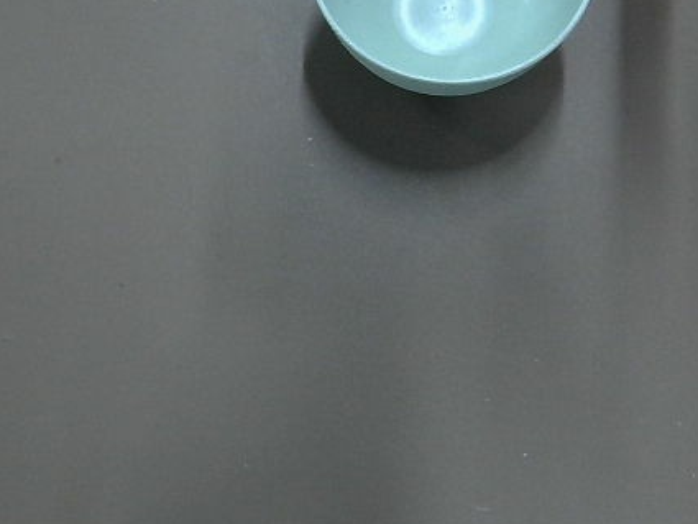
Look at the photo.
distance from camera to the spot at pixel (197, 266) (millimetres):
384
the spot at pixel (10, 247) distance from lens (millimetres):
392
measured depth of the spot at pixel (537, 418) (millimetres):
360
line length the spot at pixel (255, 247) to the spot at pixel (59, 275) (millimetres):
100
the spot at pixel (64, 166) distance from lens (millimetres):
399
